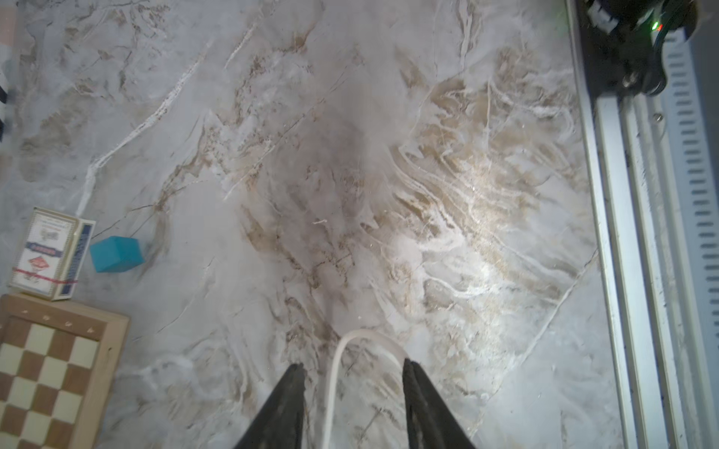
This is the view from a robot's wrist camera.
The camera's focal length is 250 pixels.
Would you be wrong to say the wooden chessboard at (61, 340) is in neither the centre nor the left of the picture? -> yes
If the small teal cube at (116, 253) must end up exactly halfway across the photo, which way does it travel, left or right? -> right
